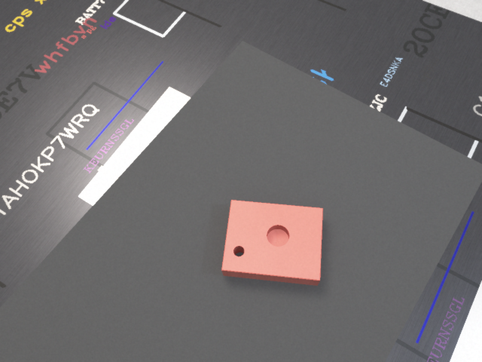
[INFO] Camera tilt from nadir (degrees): 26
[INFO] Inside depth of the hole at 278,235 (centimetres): 1.1
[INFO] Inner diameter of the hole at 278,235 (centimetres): 1.9
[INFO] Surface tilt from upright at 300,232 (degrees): 90
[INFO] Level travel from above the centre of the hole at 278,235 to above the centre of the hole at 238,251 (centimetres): 3.6
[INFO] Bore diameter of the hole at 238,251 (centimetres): 0.9
